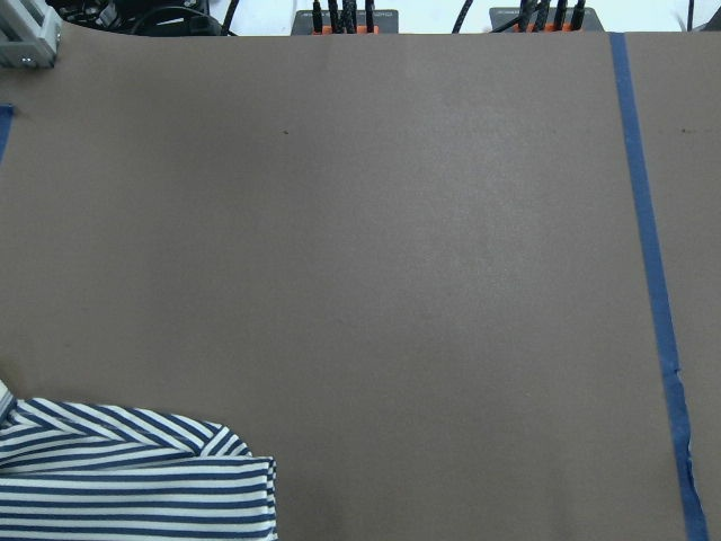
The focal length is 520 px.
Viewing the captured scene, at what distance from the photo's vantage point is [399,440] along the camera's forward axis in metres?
0.266

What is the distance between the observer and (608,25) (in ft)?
1.561

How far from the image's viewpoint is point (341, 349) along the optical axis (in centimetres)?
28.3

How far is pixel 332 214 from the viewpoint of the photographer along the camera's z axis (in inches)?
12.21

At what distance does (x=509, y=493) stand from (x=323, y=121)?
0.784 feet

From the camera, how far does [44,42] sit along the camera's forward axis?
13.01 inches

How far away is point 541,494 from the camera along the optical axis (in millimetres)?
255

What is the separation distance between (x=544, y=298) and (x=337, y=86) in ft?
0.613

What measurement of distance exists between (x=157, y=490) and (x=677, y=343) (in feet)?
0.912

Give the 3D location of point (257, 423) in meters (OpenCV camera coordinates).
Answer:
(-0.054, 0.080, 0.271)

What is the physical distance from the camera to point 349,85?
0.341 m

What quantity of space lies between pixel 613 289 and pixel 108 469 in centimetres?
28.3

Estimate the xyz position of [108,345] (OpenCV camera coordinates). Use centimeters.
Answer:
(-13.9, 4.2, 28.7)

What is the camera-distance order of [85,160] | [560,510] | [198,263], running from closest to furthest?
1. [560,510]
2. [198,263]
3. [85,160]

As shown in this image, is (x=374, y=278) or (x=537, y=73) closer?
(x=374, y=278)

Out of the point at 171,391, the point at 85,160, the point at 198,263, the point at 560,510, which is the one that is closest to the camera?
the point at 560,510

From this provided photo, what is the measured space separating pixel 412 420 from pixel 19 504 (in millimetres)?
199

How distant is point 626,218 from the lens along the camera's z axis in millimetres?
304

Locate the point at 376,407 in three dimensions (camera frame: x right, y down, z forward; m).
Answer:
(0.008, 0.072, 0.272)

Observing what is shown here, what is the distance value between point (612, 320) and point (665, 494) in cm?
8.8

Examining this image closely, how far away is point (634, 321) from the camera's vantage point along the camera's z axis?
283 millimetres

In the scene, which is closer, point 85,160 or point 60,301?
point 60,301

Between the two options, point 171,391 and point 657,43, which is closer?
point 171,391
